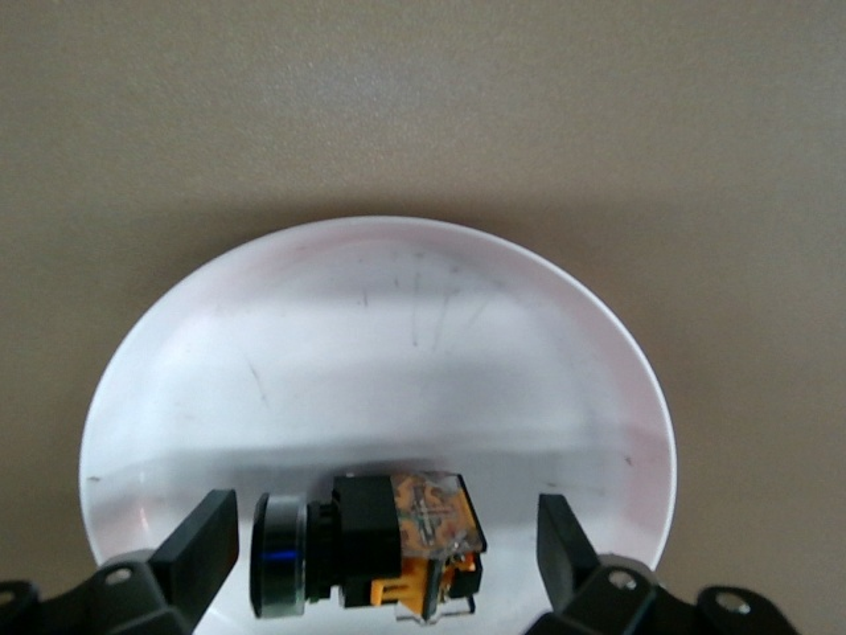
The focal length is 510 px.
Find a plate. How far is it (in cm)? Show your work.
Pixel: (374, 344)
Edges: (86, 425), (670, 425)
Span in the image = 670 - 86 = 584 px
Real span ~ 17.4 cm
Distance = focal length * real span / span in the image = 510 * 17.4 / 584 = 15.2 cm
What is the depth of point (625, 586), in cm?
10.2
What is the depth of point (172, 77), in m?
0.141
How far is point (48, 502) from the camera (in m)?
0.176
